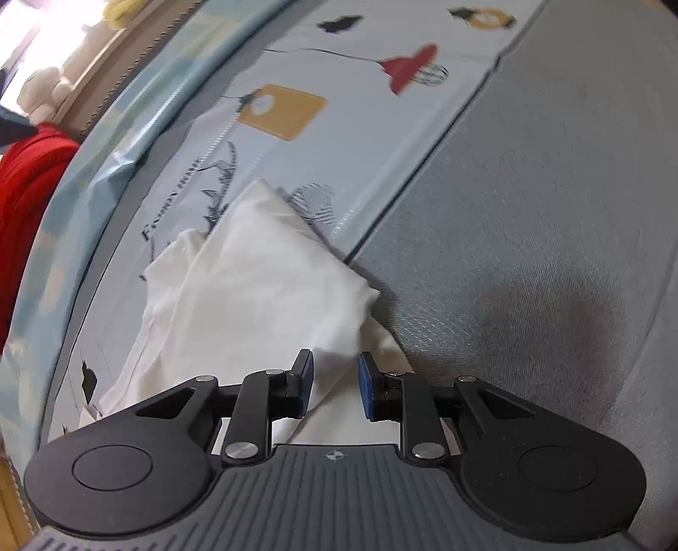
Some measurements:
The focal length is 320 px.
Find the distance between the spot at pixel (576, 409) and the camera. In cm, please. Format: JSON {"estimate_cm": 13.7}
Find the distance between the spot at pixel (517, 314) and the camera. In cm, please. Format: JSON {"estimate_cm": 16.8}
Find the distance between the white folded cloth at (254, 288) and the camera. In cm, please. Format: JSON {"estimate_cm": 20.0}
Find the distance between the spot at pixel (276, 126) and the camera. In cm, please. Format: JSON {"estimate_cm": 29.9}
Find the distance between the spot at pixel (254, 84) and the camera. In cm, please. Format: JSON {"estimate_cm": 34.5}
